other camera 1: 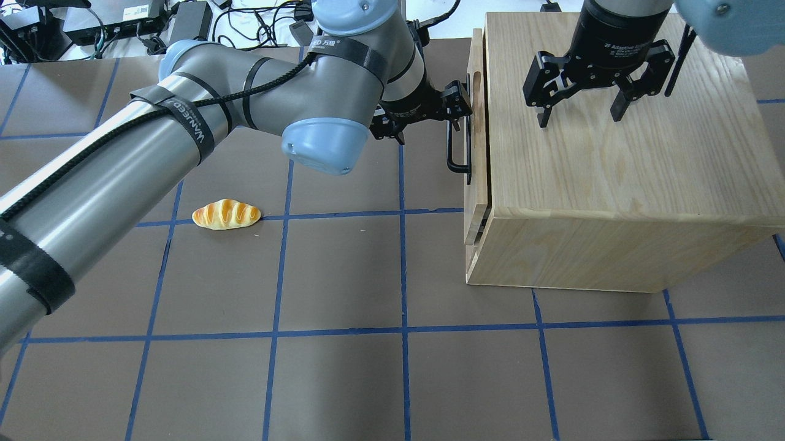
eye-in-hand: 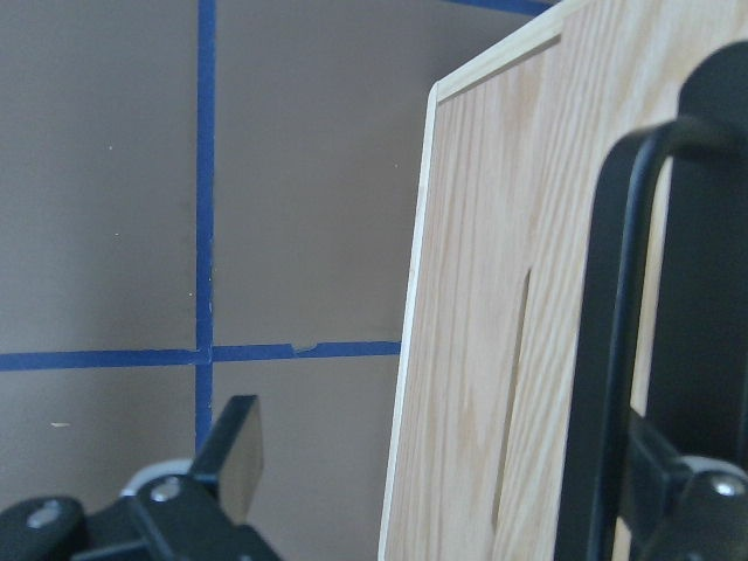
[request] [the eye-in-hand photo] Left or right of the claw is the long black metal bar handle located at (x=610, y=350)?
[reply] right
